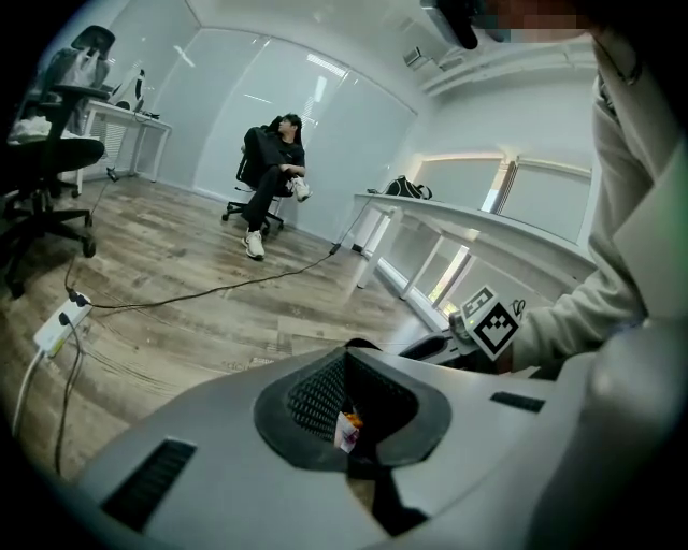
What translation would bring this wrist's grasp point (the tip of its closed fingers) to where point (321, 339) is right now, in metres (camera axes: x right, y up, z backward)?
(-0.107, -0.222, -0.516)

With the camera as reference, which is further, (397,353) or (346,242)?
(346,242)

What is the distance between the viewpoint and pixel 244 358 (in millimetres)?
403

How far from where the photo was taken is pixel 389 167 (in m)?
2.034

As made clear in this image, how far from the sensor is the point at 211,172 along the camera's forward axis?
4.685 feet

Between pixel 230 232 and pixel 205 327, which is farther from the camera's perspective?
pixel 230 232

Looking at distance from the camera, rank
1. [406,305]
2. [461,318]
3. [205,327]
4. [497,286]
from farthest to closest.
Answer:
[406,305] → [497,286] → [205,327] → [461,318]

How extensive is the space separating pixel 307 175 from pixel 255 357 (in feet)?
6.810

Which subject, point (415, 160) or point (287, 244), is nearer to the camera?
point (287, 244)

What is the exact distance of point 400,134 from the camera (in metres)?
1.836

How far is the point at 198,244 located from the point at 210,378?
2.621 feet

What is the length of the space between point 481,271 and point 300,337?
1.440 meters

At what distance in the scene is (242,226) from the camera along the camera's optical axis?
4.172ft

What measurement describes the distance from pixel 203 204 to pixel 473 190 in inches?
107.57

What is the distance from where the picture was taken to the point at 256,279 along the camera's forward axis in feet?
2.488

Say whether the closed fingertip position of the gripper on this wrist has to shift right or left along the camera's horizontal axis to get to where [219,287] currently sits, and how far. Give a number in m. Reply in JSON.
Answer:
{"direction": "left", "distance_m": 0.543}

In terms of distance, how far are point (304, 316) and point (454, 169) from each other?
2.184 meters

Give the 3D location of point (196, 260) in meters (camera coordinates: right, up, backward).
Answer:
(-0.737, 0.059, -0.627)

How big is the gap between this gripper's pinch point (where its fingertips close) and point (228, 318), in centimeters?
57.8

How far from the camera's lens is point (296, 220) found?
207.6 cm

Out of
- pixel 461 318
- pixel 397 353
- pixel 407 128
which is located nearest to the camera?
pixel 461 318

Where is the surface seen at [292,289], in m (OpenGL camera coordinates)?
(-0.287, -0.092, -0.844)

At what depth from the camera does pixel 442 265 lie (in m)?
1.463

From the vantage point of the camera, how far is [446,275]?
4.599ft

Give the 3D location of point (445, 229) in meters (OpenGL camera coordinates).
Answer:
(0.746, 0.326, -1.085)

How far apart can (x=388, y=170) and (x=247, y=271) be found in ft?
7.344

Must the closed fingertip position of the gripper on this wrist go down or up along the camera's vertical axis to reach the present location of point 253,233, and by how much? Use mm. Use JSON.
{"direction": "up", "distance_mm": 306}
